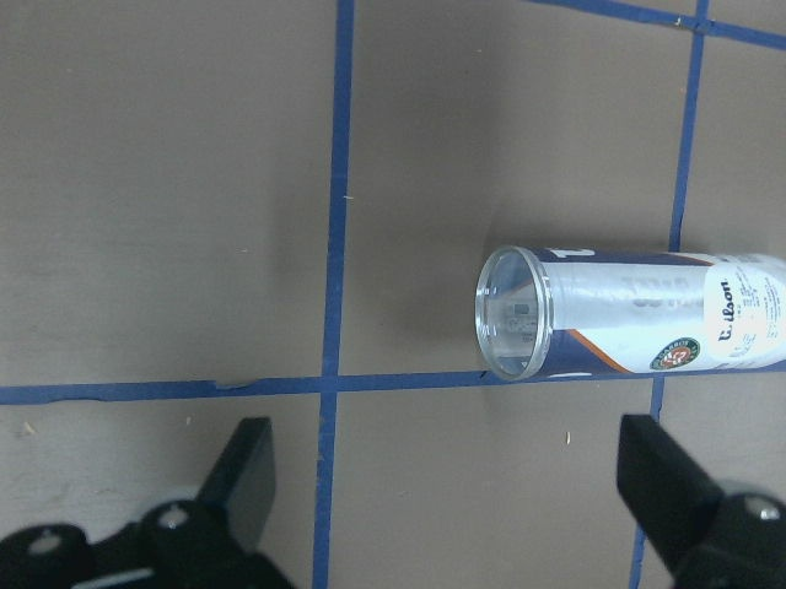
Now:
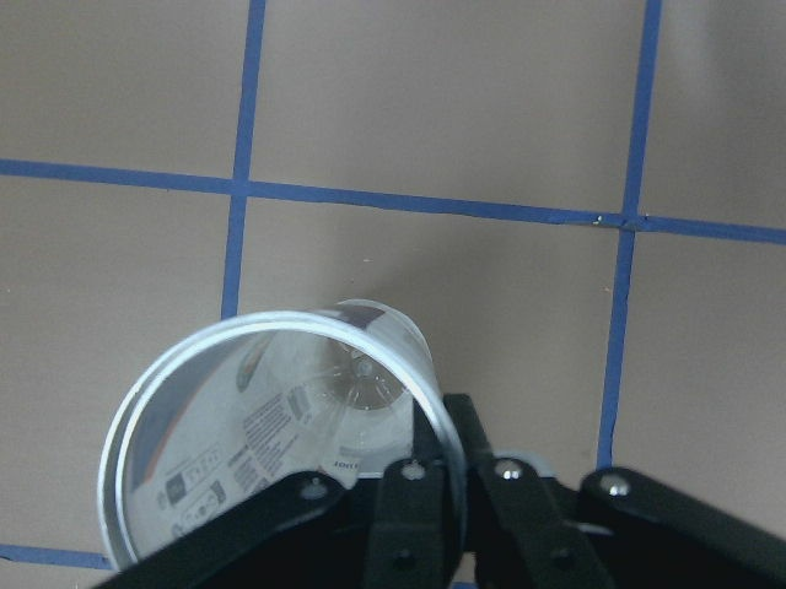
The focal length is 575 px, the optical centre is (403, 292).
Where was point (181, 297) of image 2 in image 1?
[288, 83]
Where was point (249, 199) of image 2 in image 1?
out of view
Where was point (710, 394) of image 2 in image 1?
[751, 186]
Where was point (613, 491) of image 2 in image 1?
on the gripper
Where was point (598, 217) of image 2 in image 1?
[678, 19]
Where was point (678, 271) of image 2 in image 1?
[734, 75]
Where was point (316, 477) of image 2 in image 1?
on the gripper
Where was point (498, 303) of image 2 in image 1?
[596, 100]
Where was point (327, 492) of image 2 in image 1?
on the gripper
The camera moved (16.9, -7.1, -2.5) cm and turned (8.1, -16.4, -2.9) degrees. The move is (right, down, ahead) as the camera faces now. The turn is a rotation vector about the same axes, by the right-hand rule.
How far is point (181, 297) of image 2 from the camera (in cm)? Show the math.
In image 1: (288, 83)
Lens distortion: small
Corrected for the turn = (288, 83) rotated by (-8.1, 16.4, 2.9) degrees = (464, 172)
Shift in x = 464 - 181 = 283 px
Pixels from centre = 464 - 403 = 61 px
Depth = (focal length * move right - pixels from centre * move ahead) / shift = (575 * 16.9 - 61 * (-2.5)) / 283 = (9717.5 - (-152.5)) / 283 = 9870 / 283 = 34.9 cm
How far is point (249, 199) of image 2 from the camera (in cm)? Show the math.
In image 1: out of view, so can't triangulate
Depth by eye ≈ 35.0 cm
